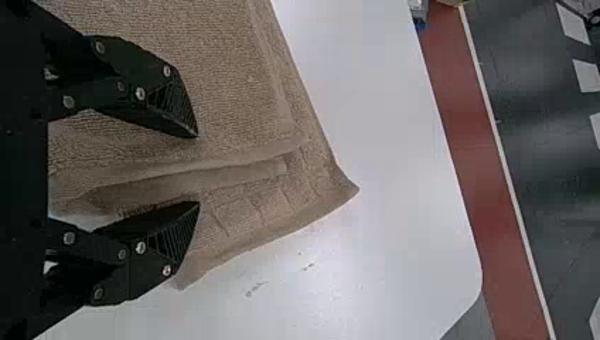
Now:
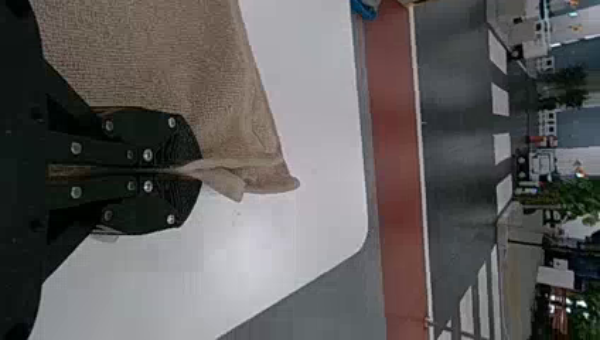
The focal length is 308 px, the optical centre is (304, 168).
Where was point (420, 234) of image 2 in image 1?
[520, 242]
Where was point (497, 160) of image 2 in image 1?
[598, 143]
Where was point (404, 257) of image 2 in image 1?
[505, 270]
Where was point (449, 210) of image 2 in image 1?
[550, 210]
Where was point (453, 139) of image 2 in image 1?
[538, 130]
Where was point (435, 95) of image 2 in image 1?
[506, 86]
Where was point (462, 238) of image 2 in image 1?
[574, 240]
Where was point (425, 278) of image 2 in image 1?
[537, 292]
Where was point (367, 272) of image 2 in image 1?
hidden
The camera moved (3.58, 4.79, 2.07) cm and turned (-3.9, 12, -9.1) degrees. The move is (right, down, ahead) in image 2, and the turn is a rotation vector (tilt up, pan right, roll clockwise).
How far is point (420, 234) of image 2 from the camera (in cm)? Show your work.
In image 1: (520, 242)
Lens distortion: small
Corrected for the turn = (520, 242) rotated by (3.9, -12, 9.1) degrees = (422, 238)
Shift in y = 238 - 234 = 4 px, too small to triangulate
Depth: about 279.7 cm
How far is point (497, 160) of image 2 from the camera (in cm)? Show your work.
In image 1: (598, 143)
Lens distortion: small
Corrected for the turn = (598, 143) rotated by (3.9, -12, 9.1) degrees = (496, 163)
Shift in y = 163 - 160 = 3 px, too small to triangulate
Depth: about 581.7 cm
